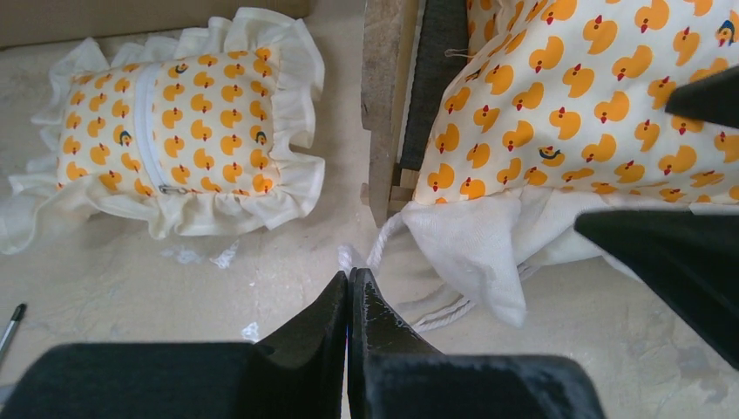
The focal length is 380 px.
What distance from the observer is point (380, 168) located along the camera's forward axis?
0.529ft

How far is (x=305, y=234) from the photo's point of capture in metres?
0.335

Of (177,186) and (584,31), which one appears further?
(177,186)

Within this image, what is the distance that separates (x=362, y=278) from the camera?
0.422ft

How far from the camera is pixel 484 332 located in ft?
1.047

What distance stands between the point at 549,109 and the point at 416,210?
0.288ft

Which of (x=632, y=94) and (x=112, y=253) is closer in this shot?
(x=632, y=94)

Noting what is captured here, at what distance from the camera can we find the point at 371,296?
0.363 ft

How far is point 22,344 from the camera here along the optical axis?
1.087ft

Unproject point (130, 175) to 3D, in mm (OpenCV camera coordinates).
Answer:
(-196, -30, 297)

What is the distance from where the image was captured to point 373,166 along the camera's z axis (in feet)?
0.526

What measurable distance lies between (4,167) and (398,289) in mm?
391

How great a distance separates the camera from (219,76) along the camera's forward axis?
0.975 ft

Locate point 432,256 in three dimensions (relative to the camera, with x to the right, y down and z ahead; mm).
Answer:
(31, 24, 205)

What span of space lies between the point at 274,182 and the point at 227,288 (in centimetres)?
11.3

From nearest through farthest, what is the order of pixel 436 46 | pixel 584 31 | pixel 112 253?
1. pixel 584 31
2. pixel 436 46
3. pixel 112 253

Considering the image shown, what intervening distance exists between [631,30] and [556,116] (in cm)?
4.7

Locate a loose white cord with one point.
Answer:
(445, 319)
